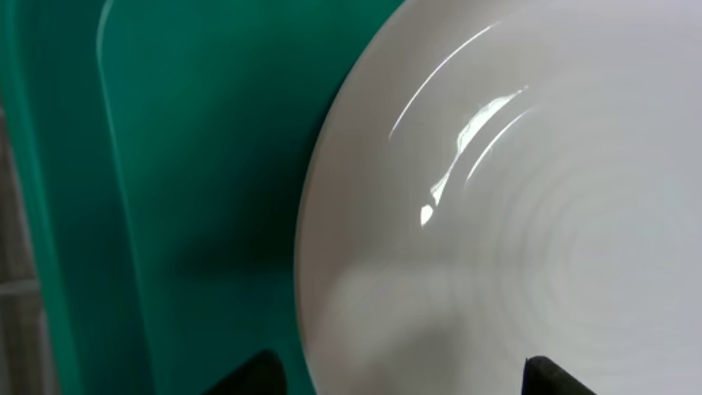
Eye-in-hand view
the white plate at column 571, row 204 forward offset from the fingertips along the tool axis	4.8cm.
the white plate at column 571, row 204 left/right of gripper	Right.
